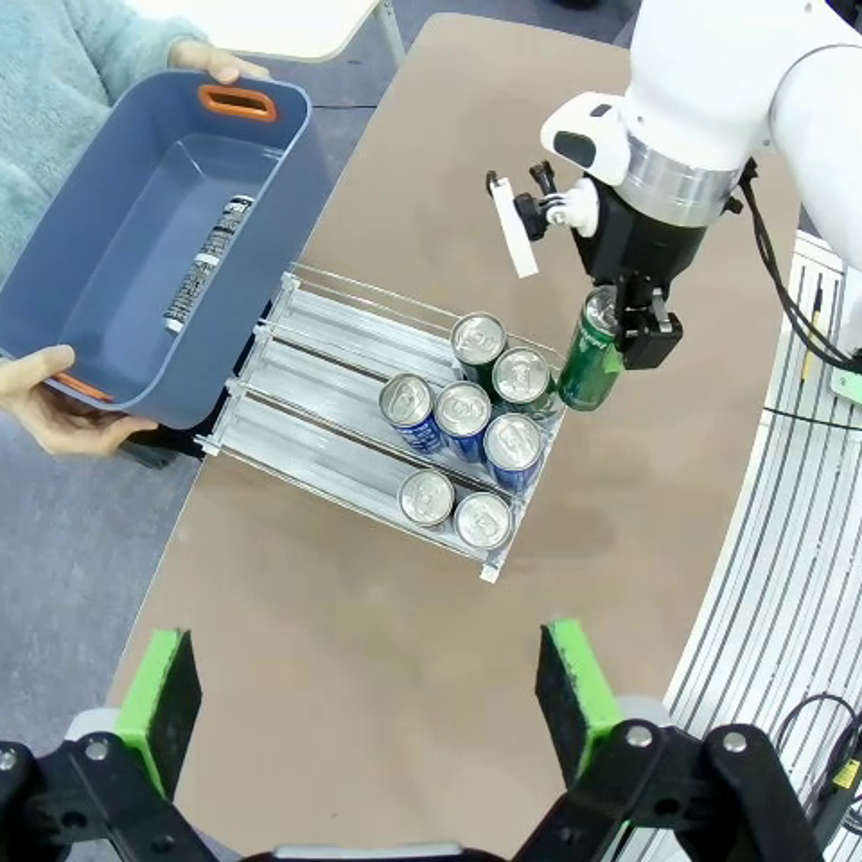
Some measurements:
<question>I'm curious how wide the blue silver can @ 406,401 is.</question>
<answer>4.0 cm</answer>
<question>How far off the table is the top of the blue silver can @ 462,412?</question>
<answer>14.7 cm</answer>
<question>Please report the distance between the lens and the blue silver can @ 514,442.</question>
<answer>55.2 cm</answer>
